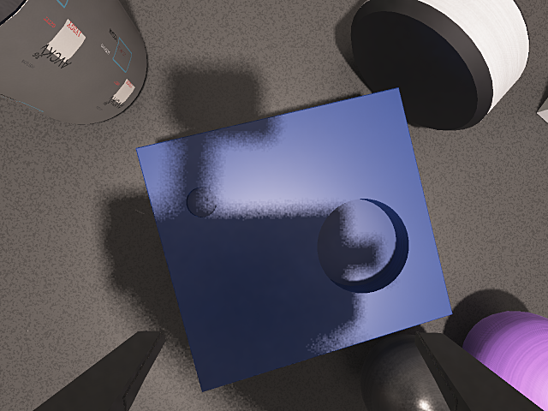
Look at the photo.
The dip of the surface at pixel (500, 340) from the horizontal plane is 76°.
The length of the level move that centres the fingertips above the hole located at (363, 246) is 4.7 cm.
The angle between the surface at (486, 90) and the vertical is 33°.
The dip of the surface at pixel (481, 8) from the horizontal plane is 0°.
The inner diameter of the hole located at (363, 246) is 4.6 cm.
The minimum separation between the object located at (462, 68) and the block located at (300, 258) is 1.5 cm.
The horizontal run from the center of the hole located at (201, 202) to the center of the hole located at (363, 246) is 7.9 cm.
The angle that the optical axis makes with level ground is 85°.
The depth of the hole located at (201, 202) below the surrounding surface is 0.4 cm.
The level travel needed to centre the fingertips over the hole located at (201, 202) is 5.2 cm.
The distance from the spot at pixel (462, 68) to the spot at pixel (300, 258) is 11.0 cm.
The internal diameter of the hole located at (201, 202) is 1.4 cm.
